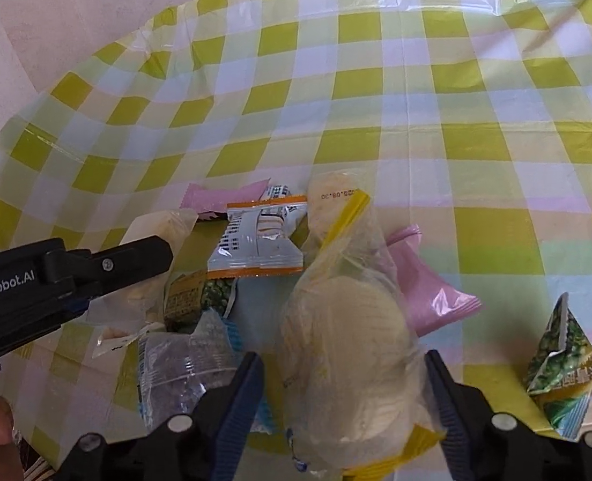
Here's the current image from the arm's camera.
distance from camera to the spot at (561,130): 9 inches
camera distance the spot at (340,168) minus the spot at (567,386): 7 inches
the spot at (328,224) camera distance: 8 inches
